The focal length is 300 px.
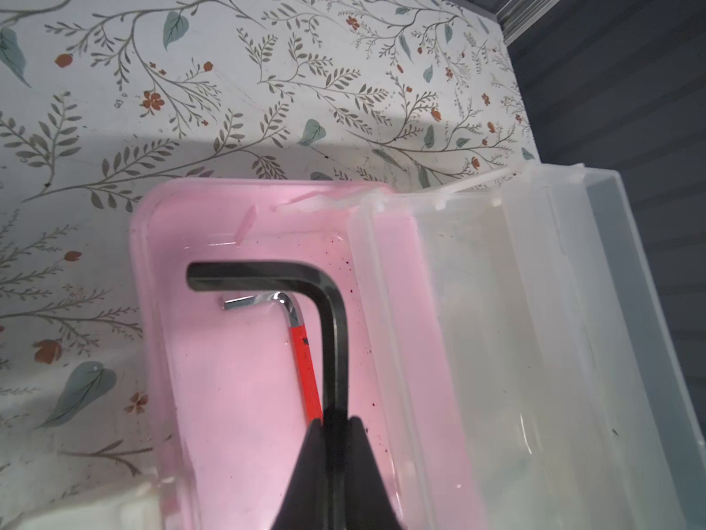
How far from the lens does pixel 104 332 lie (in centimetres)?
15.4

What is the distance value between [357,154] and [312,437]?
0.788ft

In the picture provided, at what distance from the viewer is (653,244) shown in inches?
17.25

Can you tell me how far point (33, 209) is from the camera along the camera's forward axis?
0.147m

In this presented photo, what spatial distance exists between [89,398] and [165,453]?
8.0 cm

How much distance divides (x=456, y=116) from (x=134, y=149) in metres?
0.344

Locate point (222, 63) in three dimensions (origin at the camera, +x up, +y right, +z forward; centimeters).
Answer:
(14.5, -10.1, 22.2)

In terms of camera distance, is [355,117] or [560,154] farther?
[560,154]

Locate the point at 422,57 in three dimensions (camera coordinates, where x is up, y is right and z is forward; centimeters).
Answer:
(23.1, 8.0, 36.0)

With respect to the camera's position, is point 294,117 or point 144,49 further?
point 294,117

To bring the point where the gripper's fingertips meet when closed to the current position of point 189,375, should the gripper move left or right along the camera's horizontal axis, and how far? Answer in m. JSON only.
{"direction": "left", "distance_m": 0.089}

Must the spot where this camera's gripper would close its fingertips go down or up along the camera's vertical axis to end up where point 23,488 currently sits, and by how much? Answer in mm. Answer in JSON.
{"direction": "down", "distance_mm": 46}

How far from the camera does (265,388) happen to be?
18.9 centimetres

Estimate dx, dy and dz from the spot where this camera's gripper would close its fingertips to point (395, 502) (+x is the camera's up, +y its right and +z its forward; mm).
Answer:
(-114, 38, 129)

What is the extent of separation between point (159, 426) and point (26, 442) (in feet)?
0.297

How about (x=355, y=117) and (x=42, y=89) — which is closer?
(x=42, y=89)

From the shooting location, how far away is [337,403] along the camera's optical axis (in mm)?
91

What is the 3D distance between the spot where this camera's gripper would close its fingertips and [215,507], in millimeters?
126

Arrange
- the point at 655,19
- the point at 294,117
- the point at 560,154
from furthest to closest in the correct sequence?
the point at 560,154
the point at 655,19
the point at 294,117

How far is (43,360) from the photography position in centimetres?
13.9

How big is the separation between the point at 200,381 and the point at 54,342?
0.075 meters

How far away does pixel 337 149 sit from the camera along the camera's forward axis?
0.871 ft

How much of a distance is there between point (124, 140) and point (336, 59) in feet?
0.658

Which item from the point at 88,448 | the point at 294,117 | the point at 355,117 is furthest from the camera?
the point at 355,117

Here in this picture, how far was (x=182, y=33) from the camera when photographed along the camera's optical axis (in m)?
0.210

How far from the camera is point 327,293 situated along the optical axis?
3.70 inches

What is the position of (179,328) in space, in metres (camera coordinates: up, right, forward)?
(-0.035, -0.104, 0.171)
